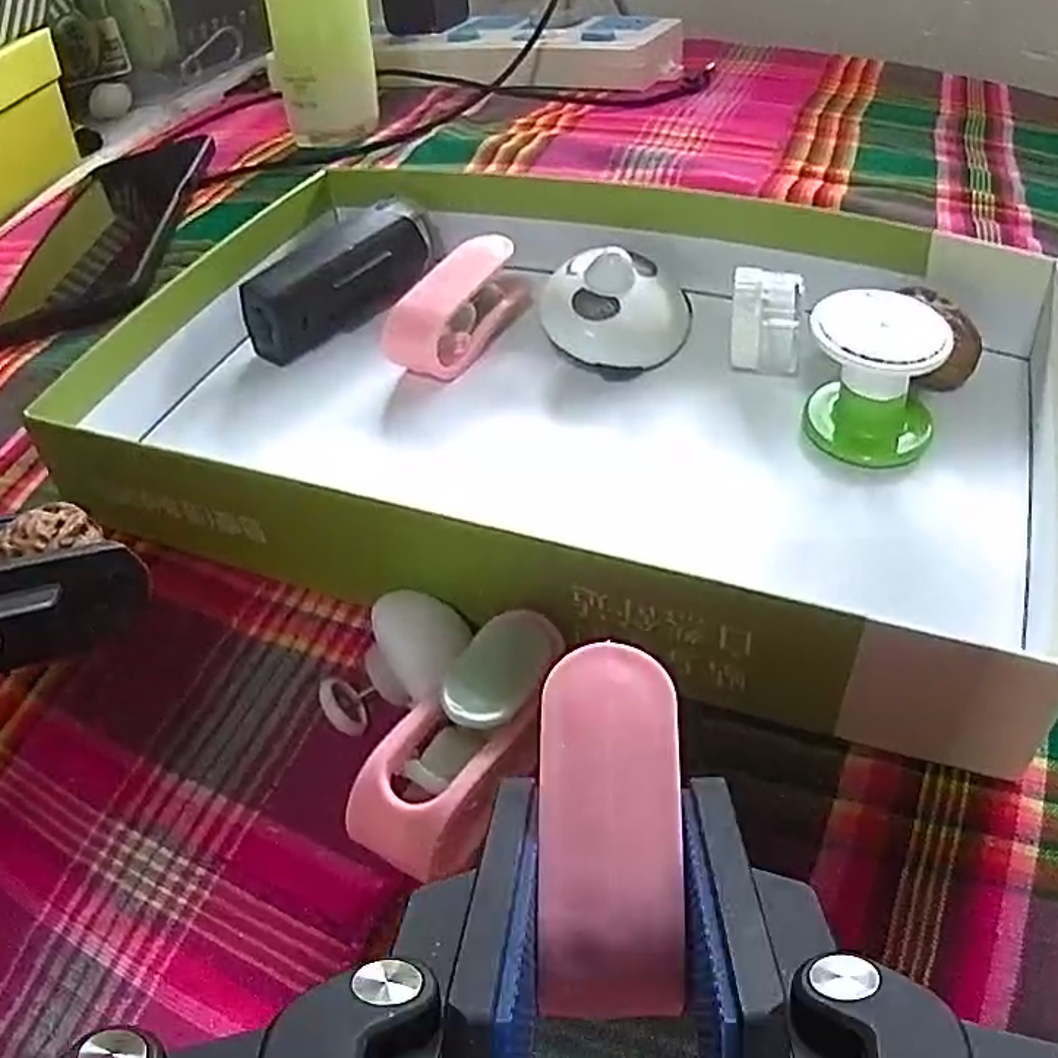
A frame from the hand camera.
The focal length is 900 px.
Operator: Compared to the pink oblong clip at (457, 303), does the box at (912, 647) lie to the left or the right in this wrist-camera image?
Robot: right
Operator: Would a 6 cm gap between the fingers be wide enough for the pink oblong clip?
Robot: yes
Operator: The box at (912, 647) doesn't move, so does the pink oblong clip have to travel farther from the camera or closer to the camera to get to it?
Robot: closer
